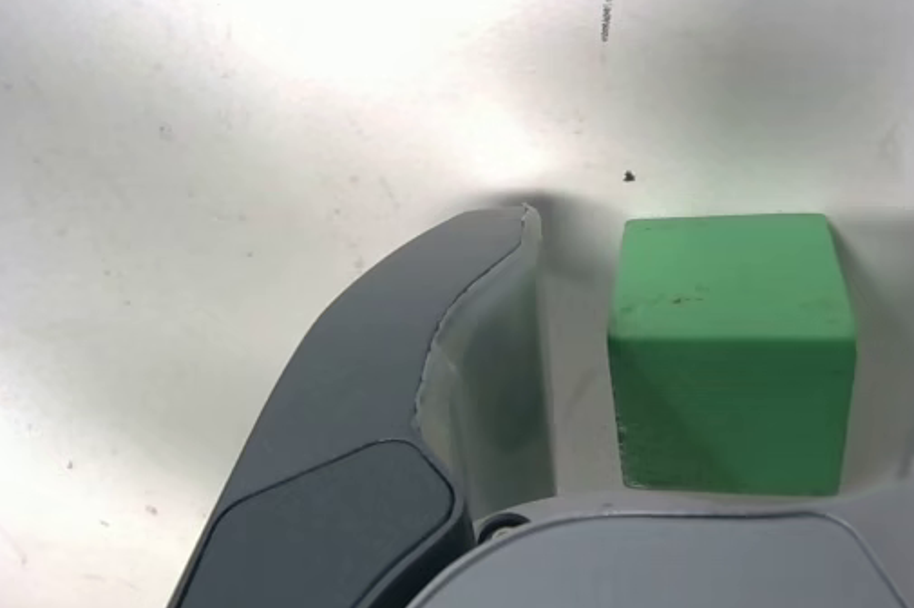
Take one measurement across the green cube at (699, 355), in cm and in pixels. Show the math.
Actual size ≈ 3.8 cm
Edge pixels: (610, 355), (855, 355)
Apparent size = 855 − 610 = 245 px
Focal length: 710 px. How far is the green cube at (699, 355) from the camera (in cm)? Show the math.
Depth = focal length × actual size ÷ apparent size = 710 × 3.8 ÷ 245 = 11.0 cm
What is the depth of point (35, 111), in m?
0.163
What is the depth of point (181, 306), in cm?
19.1
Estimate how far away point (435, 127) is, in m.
0.147
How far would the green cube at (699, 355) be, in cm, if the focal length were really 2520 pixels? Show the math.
Depth = focal length × actual size ÷ apparent size = 2520 × 3.8 ÷ 245 = 39.1 cm
